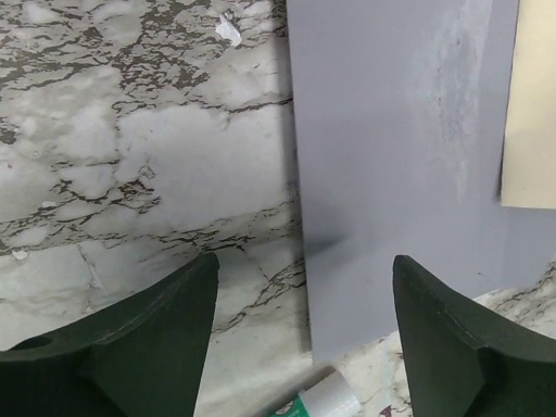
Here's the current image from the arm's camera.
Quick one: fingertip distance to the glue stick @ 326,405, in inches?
Around 2.9 in.
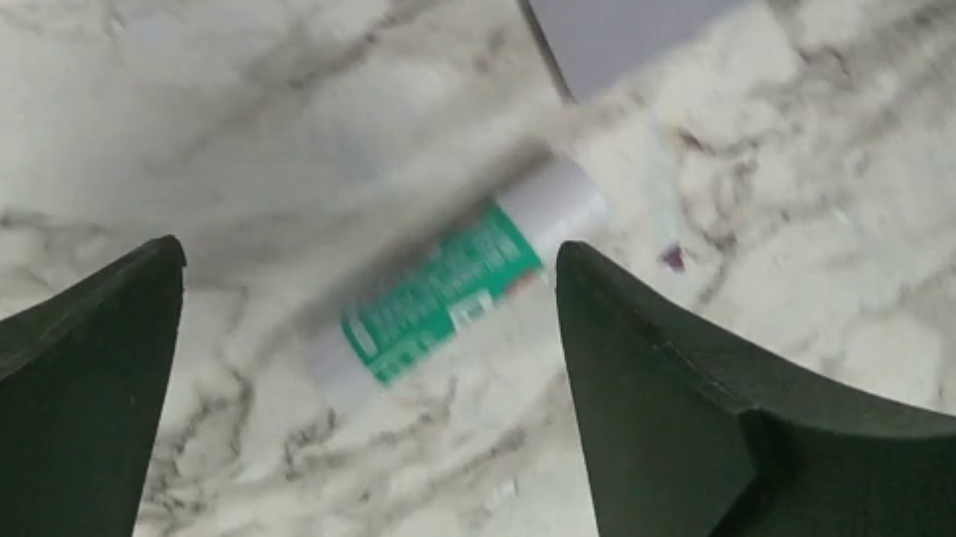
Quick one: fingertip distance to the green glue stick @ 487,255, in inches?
Around 1.7 in.
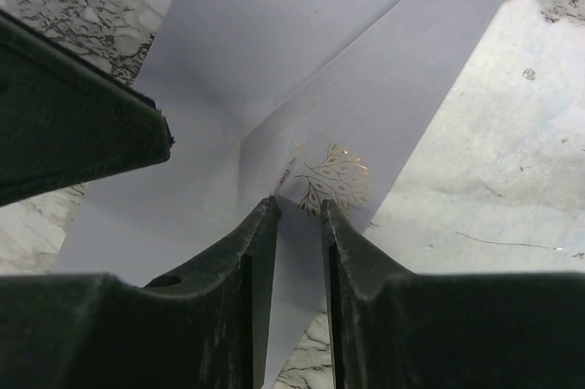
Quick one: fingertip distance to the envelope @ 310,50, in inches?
Around 2.4 in.
